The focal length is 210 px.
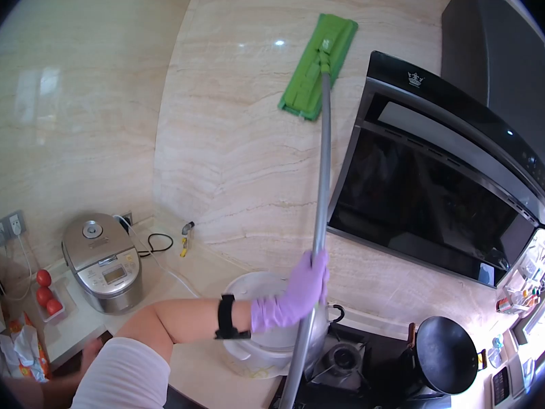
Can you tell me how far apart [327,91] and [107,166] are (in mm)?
872

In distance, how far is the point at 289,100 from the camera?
0.61 m

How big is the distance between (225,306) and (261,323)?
0.06 metres

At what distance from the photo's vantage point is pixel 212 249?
940 millimetres

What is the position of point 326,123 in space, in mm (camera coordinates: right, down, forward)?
(120, -179, 428)

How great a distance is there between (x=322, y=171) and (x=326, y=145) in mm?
64

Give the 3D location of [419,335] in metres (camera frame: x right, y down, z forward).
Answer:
(0.560, 0.498, 0.526)

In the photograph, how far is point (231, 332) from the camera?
28.7 centimetres

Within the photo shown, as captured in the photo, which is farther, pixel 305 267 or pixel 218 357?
pixel 218 357

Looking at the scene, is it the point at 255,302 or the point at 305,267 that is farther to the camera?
the point at 305,267

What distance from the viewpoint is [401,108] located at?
0.37 m

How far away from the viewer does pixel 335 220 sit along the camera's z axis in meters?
1.27

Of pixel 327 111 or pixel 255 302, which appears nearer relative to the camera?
pixel 255 302

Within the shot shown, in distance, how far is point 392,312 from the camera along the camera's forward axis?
70.4 centimetres

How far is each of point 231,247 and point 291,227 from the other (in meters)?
0.30

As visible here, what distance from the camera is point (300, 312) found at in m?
0.28

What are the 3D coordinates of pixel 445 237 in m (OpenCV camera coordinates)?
(1.258, 0.242, 1.122)

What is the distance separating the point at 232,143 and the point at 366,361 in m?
0.98

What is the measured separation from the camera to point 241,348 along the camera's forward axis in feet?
1.29

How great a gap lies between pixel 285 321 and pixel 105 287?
1.719 feet

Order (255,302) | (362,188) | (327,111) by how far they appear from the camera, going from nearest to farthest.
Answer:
1. (255,302)
2. (327,111)
3. (362,188)

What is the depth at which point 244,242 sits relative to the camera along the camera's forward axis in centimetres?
86.1

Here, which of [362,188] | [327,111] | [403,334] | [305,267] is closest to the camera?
[305,267]
